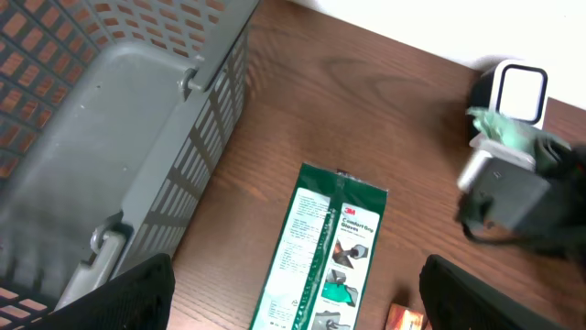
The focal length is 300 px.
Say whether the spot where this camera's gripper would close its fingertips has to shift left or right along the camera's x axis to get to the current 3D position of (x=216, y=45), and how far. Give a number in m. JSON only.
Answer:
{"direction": "left", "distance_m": 0.051}

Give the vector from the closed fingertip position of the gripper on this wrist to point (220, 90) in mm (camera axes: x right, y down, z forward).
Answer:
(-66, -100, 169)

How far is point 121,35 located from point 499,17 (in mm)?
557

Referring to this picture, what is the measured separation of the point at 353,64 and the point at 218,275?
0.401 meters

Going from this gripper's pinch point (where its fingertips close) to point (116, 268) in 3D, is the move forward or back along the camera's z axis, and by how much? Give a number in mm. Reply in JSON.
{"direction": "forward", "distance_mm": 59}

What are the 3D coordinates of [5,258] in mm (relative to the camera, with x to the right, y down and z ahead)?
(-364, 118, 371)

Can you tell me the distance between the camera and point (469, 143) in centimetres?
49.6

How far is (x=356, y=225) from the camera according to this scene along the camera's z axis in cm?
43.6

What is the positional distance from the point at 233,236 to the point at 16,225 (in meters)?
0.279

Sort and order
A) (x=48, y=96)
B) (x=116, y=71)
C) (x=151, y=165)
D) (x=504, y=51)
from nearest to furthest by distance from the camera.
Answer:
1. (x=151, y=165)
2. (x=48, y=96)
3. (x=116, y=71)
4. (x=504, y=51)

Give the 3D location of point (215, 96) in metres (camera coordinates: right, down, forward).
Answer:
(-0.068, -0.058, 0.253)

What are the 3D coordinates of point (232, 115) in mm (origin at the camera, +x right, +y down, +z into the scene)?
(-77, -61, 362)

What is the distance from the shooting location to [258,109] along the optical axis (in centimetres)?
47.8

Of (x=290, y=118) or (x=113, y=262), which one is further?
(x=290, y=118)

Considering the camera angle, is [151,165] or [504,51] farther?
[504,51]

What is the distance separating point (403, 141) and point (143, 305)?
0.467 meters

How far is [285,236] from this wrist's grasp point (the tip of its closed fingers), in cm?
33.6

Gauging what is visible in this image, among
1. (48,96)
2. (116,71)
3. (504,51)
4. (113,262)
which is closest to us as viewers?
(113,262)

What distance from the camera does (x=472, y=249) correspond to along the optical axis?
1.477 ft

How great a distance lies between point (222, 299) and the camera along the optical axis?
0.402 m

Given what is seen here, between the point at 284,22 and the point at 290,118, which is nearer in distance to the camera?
the point at 290,118

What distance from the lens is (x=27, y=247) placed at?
377mm

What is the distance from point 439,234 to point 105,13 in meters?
0.568

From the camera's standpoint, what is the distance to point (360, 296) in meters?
0.410

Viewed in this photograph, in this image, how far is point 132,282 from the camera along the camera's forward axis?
0.076m

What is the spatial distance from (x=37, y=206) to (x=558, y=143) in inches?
23.99

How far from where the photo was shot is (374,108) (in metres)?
0.497
